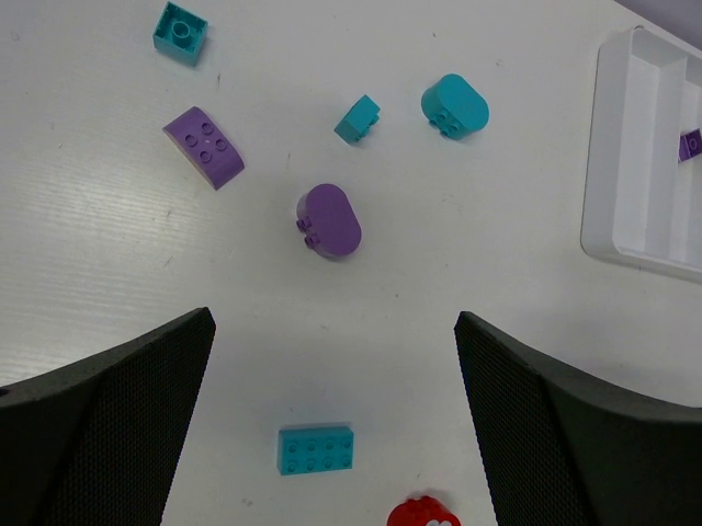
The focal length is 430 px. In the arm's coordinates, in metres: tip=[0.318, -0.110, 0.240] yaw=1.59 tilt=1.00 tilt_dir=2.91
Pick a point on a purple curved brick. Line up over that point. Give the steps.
Purple curved brick: pixel (327, 219)
Where the gripper would land: (246, 304)
Gap right in the picture ≈ 0.059 m
Gap up in the picture ≈ 0.070 m
Picture right, in the arm's axes = (cos(yaw), sin(yaw)) = (cos(1.59), sin(1.59)) = (-0.019, 1.000)
Picture up, in the arm's axes = (-sin(yaw), cos(yaw)) = (-1.000, -0.019)
Move = gap right * picture right + gap up * picture up = 0.059 * (-0.019, 1.000) + 0.070 * (-1.000, -0.019) = (-0.071, 0.058) m
Target = tip + move = (0.318, -0.110) + (-0.071, 0.058) = (0.247, -0.052) m
Distance to move = sqrt((-0.071)^2 + 0.058^2) = 0.092 m
Lined up to begin with (within 0.02 m)? 0.092 >= 0.02, so no
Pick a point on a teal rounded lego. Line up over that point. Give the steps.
Teal rounded lego: pixel (454, 109)
Where the gripper would land: (246, 304)
Gap right in the picture ≈ 0.183 m
Gap up in the picture ≈ 0.185 m
Picture right, in the arm's axes = (cos(yaw), sin(yaw)) = (cos(1.59), sin(1.59)) = (-0.019, 1.000)
Picture up, in the arm's axes = (-sin(yaw), cos(yaw)) = (-1.000, -0.019)
Move = gap right * picture right + gap up * picture up = 0.183 * (-0.019, 1.000) + 0.185 * (-1.000, -0.019) = (-0.188, 0.179) m
Target = tip + move = (0.318, -0.110) + (-0.188, 0.179) = (0.130, 0.069) m
Distance to move = sqrt((-0.188)^2 + 0.179^2) = 0.260 m
Lined up to begin with (within 0.02 m)? 0.260 >= 0.02, so no
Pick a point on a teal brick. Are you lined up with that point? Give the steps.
Teal brick: pixel (315, 449)
Where the gripper would land: (246, 304)
Gap right in the picture ≈ 0.058 m
Gap up in the picture ≈ -0.121 m
Picture right, in the arm's axes = (cos(yaw), sin(yaw)) = (cos(1.59), sin(1.59)) = (-0.019, 1.000)
Picture up, in the arm's axes = (-sin(yaw), cos(yaw)) = (-1.000, -0.019)
Move = gap right * picture right + gap up * picture up = 0.058 * (-0.019, 1.000) + (-0.121) * (-1.000, -0.019) = (0.120, 0.060) m
Target = tip + move = (0.318, -0.110) + (0.120, 0.060) = (0.438, -0.050) m
Distance to move = sqrt(0.120^2 + 0.060^2) = 0.134 m
Lined up (within 0.02 m)? 0.134 >= 0.02, so no
